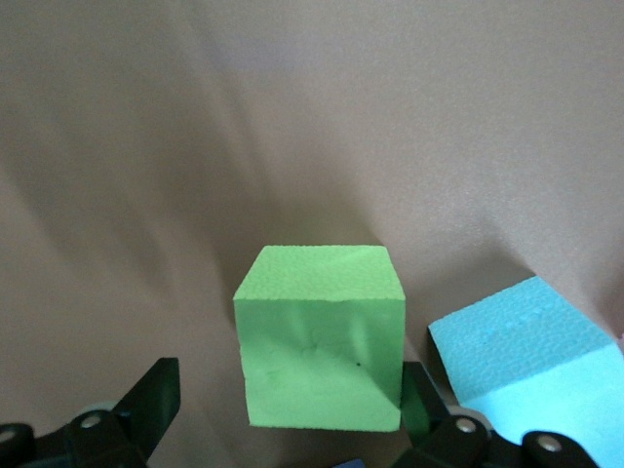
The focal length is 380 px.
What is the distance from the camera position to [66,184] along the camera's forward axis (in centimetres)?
18.5

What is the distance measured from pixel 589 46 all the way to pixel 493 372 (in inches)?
5.43

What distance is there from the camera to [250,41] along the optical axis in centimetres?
16.0

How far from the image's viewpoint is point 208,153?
0.176 meters

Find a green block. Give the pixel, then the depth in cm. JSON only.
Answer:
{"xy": [322, 336], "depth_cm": 13.8}

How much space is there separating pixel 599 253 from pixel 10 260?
299 millimetres

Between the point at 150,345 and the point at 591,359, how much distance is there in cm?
20.6

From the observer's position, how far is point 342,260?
166 mm

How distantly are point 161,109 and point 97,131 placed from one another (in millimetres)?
34

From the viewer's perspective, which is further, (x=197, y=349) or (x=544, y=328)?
(x=197, y=349)

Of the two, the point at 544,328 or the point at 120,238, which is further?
the point at 120,238

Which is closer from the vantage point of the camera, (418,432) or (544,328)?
(418,432)

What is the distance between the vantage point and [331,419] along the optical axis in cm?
14.9

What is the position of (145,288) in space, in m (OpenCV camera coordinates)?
(-0.090, 0.026, 0.200)

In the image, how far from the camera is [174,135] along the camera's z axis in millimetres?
174

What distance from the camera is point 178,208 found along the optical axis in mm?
185

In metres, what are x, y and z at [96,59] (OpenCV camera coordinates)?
(-0.097, -0.079, 0.166)

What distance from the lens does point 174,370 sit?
0.145 meters
